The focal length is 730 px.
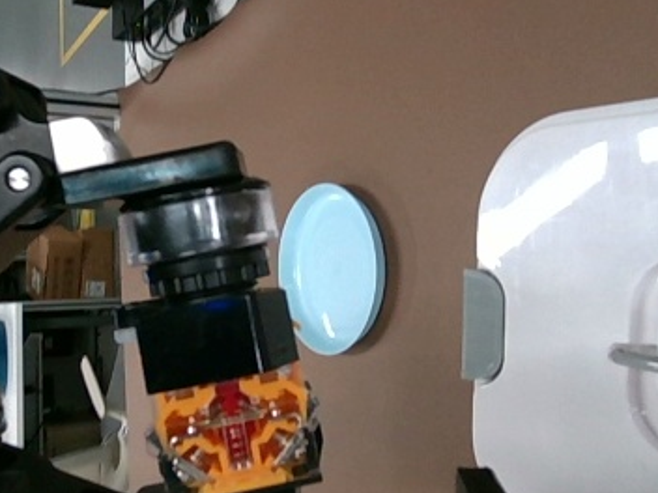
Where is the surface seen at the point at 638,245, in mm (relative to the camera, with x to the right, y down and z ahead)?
(145, -1, 347)

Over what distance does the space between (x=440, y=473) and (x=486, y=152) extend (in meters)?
0.290

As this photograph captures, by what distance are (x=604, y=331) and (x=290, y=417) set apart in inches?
10.34

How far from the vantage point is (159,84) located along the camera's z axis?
118.8cm

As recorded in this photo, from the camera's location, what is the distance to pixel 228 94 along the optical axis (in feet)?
3.253

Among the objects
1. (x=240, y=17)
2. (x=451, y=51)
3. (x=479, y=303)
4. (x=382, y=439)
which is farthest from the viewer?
(x=240, y=17)

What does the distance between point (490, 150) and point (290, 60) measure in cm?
34.0

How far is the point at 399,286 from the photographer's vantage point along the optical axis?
0.710m

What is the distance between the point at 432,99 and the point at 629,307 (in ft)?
1.186

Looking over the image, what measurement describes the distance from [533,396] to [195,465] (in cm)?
28.7

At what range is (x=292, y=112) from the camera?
86.3cm

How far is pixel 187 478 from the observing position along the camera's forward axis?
0.143m

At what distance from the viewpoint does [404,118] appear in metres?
0.701

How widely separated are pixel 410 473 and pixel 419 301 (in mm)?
164

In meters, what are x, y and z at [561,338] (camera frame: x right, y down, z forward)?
(0.119, 0.047, 0.380)

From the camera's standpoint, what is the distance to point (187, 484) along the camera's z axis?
144 millimetres

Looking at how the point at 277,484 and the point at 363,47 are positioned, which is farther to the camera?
the point at 363,47

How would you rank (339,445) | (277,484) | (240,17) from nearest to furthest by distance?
(277,484)
(339,445)
(240,17)

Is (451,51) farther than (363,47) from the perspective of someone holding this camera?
No

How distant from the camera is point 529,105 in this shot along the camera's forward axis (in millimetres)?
581

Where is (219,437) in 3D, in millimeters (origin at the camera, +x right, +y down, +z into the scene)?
(-21, 37, 141)

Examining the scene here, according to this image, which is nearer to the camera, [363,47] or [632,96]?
[632,96]

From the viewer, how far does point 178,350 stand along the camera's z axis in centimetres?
14.1
